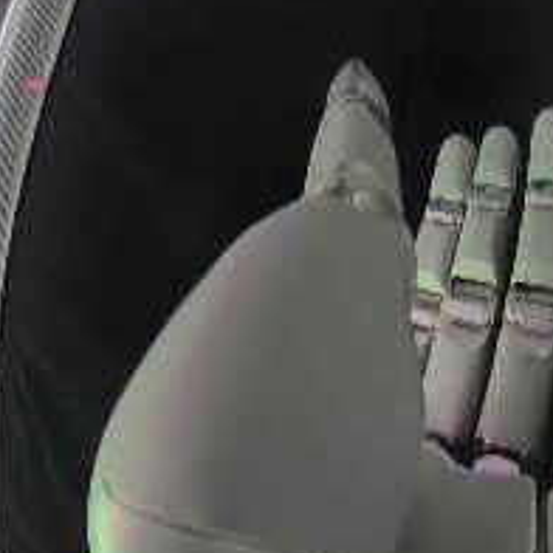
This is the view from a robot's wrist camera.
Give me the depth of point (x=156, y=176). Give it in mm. 877 millimeters
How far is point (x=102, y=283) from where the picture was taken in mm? 927 millimeters
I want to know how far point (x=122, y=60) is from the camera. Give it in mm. 1007 millimeters
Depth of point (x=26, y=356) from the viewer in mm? 1071 millimeters
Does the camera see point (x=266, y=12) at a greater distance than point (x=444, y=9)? Yes
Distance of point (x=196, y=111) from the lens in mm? 842 millimeters
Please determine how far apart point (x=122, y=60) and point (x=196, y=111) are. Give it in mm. 366 millimeters
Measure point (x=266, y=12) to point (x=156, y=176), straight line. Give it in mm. 392 millimeters
